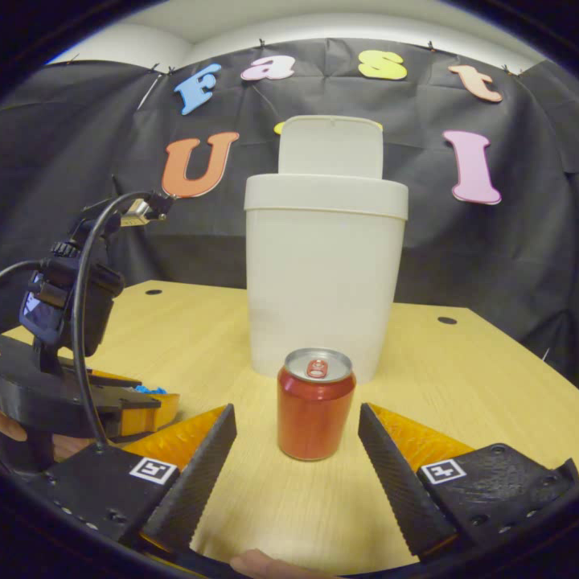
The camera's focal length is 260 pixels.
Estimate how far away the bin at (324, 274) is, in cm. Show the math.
True span ~ 18.4 cm
Edge pixels: (246, 241), (400, 252)
Span in the image = sqrt((400 - 246)**2 + (252 - 241)**2) = 154 px
Depth = focal length * true span / span in the image = 260 * 18.4 / 154 = 31.1 cm
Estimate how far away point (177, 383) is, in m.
0.312
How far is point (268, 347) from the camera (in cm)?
34.2
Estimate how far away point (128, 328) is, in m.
0.461
